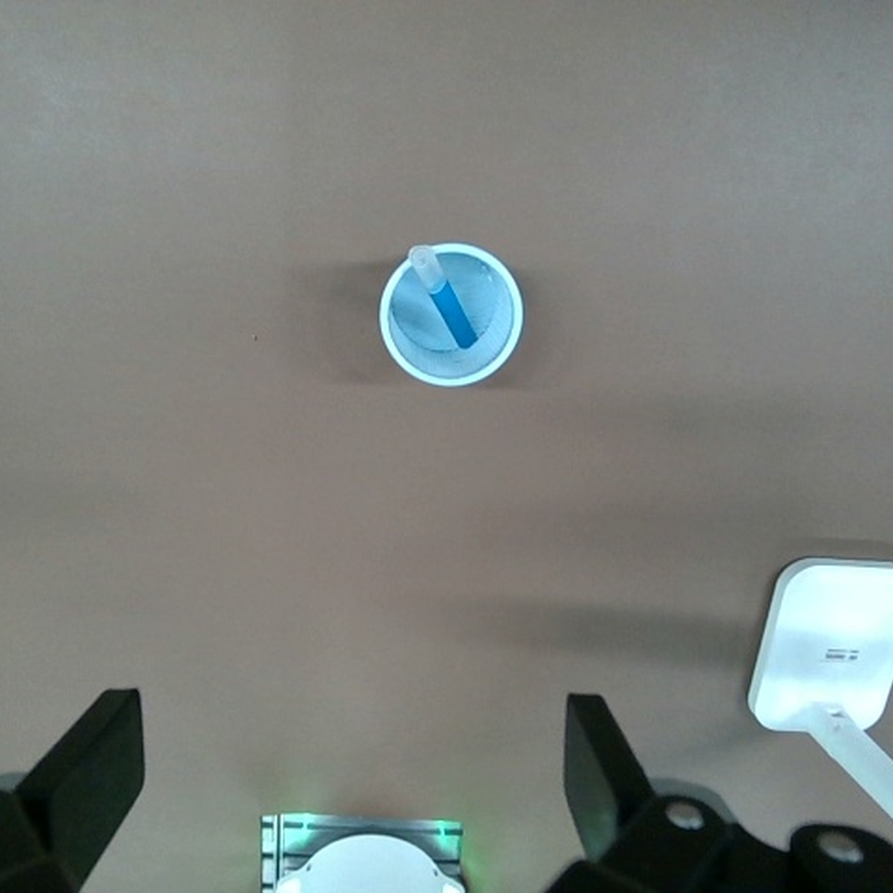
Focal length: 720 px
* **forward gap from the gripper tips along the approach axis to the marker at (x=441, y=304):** 32.7 centimeters
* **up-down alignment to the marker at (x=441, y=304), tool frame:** Up: 11.8 centimeters
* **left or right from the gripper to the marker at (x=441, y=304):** Right
